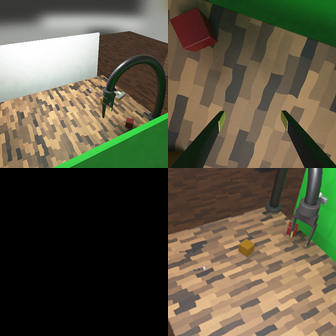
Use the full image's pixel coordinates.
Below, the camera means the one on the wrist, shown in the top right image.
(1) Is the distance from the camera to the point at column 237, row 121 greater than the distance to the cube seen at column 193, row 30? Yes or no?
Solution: yes
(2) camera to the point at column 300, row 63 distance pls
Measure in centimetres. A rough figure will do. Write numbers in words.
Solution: twenty-five centimetres
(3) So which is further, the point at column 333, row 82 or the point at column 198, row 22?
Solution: the point at column 333, row 82
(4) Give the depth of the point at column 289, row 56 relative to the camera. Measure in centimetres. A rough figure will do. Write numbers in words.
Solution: twenty-four centimetres
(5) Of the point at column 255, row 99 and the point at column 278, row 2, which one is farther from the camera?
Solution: the point at column 278, row 2
